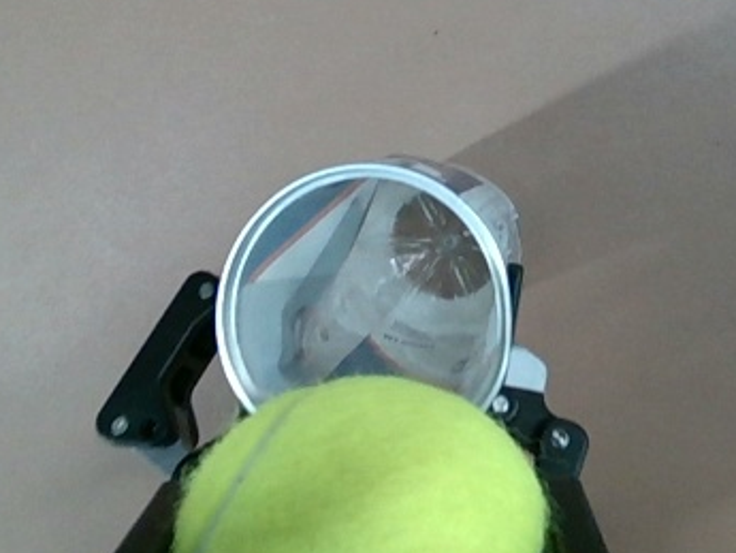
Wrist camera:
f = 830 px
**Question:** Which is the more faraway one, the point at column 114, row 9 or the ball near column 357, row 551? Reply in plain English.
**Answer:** Given the point at column 114, row 9 and the ball near column 357, row 551, the farther one from the lens is the point at column 114, row 9.

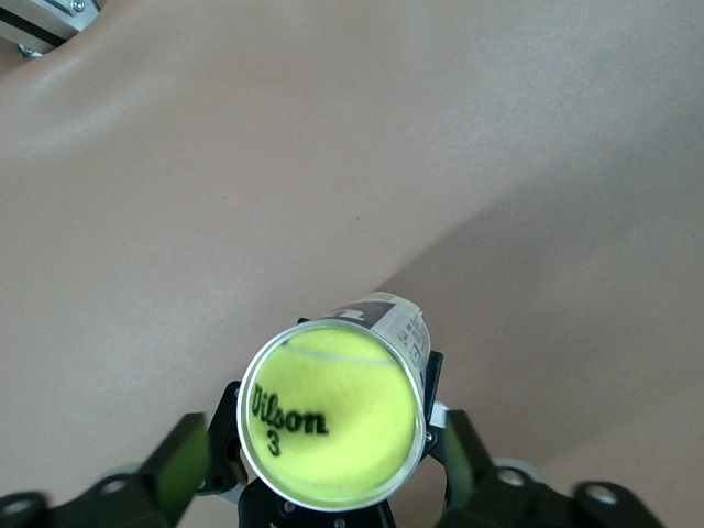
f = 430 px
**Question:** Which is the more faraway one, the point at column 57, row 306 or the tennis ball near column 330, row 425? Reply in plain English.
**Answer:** Given the point at column 57, row 306 and the tennis ball near column 330, row 425, the farther one from the lens is the point at column 57, row 306.

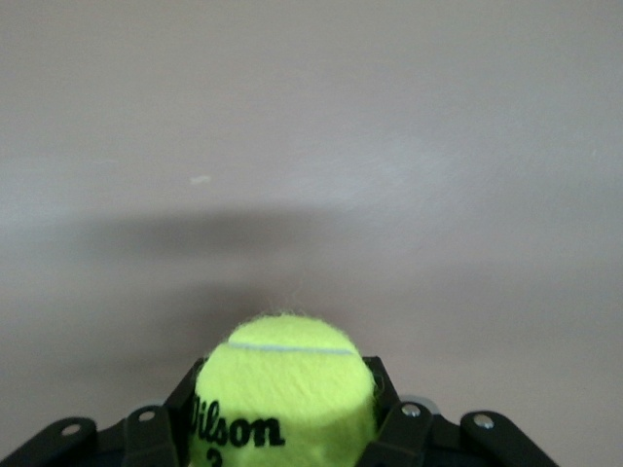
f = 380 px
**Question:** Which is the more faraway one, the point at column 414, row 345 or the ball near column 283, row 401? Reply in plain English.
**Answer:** Given the point at column 414, row 345 and the ball near column 283, row 401, the farther one from the lens is the point at column 414, row 345.

